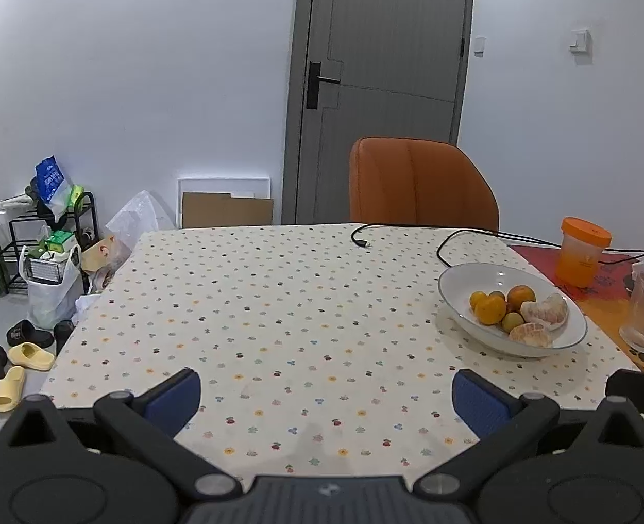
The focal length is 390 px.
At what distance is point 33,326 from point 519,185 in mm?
2277

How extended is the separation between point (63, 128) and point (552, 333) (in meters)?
2.121

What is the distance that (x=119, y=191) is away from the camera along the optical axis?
1.748m

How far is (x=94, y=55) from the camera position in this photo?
4.699 feet

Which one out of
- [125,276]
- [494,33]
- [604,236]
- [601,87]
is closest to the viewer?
[125,276]

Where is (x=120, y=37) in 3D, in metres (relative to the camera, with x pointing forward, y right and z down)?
(1.424, -0.964, -1.087)

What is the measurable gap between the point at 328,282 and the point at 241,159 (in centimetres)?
144.6

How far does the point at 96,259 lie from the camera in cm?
161.0

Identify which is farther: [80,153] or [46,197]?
[80,153]

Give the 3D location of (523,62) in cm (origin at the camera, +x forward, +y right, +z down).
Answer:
(127.7, 82.9, -84.1)

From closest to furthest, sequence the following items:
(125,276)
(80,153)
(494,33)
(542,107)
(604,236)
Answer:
(125,276), (604,236), (542,107), (494,33), (80,153)

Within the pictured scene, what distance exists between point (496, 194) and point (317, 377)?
1.521 metres

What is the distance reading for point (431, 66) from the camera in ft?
5.635

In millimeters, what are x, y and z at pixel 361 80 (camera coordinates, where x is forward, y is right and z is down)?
(1711, 190, -884)

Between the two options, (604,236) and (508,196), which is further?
(508,196)

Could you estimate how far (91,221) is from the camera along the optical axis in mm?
1748

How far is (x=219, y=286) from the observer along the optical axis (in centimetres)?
49.8

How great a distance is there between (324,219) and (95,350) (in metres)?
1.679

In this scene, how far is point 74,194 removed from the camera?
159.0cm

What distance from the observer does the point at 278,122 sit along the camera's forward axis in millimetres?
1761

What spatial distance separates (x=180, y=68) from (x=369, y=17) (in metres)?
0.930

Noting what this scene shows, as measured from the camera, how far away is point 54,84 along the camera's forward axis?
1437mm

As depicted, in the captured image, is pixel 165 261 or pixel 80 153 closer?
pixel 165 261
